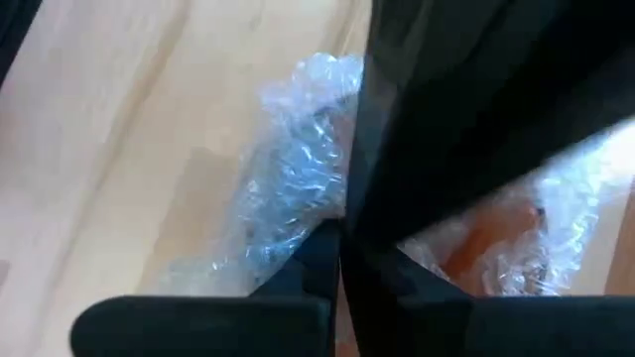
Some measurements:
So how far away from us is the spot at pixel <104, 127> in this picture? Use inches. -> 6 in
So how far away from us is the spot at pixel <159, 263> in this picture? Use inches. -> 6 in
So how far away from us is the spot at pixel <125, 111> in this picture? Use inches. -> 6 in
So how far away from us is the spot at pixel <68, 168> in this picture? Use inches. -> 6 in
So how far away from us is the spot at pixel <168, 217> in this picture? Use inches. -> 6 in
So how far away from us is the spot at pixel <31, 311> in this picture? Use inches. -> 6 in
